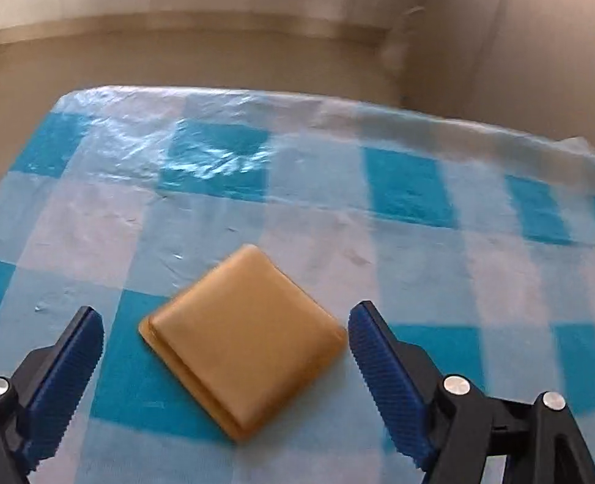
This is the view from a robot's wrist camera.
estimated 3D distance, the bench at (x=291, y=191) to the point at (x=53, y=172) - 13.2 centimeters
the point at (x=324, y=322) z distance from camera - 14.0 centimeters
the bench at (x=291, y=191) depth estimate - 19.1 centimeters
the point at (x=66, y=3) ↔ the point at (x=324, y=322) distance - 170.1 centimeters
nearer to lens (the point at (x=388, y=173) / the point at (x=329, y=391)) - The point at (x=329, y=391)
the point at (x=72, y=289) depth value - 13.9 centimeters
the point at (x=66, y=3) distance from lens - 111.3 centimeters
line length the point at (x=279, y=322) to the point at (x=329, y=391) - 3.5 centimeters
